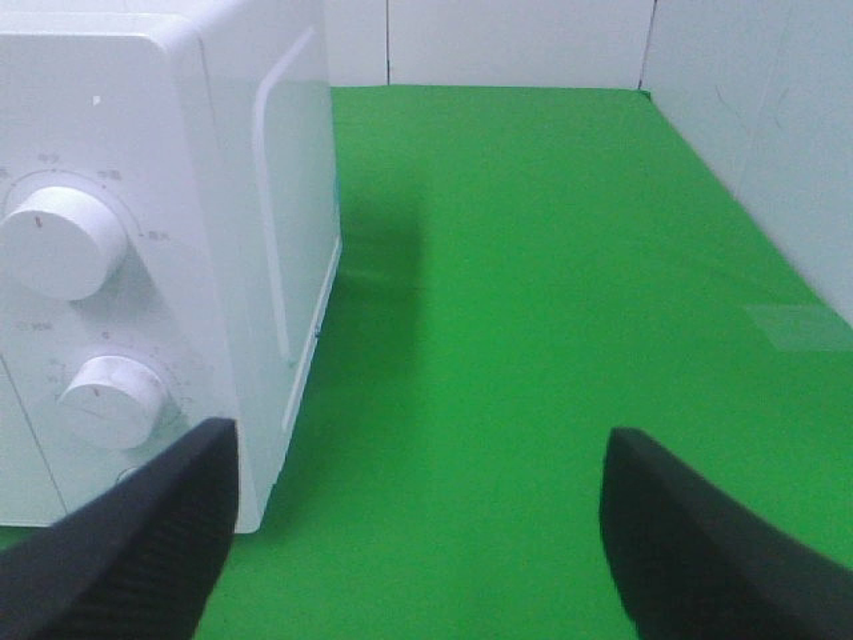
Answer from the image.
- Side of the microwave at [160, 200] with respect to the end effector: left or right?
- Left
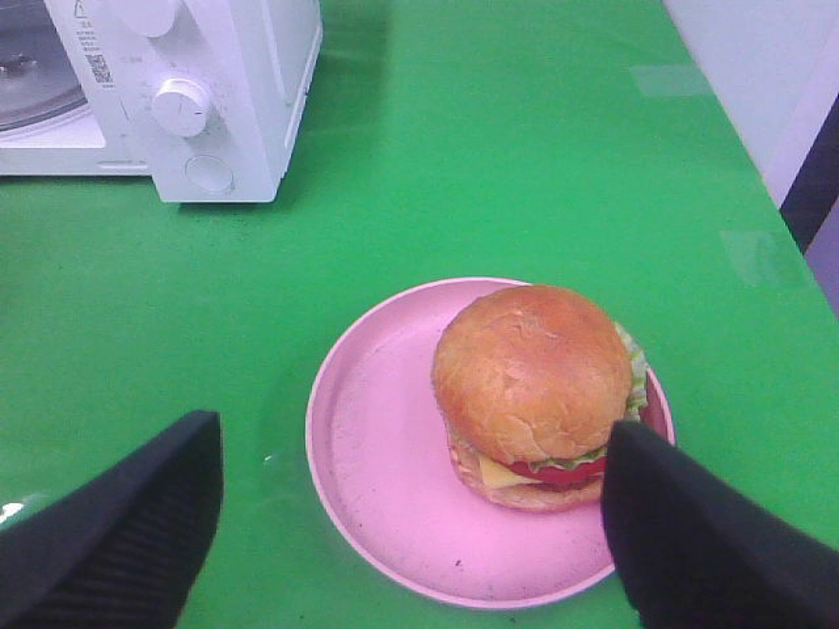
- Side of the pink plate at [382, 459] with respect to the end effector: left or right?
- Left
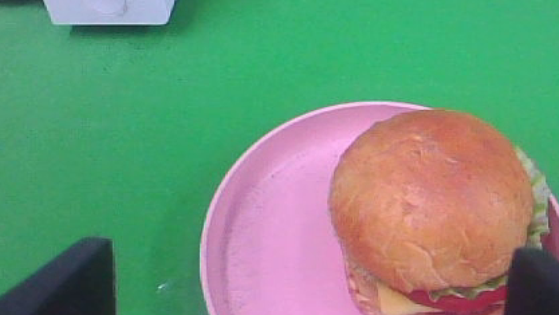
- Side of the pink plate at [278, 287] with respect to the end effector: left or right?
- Left
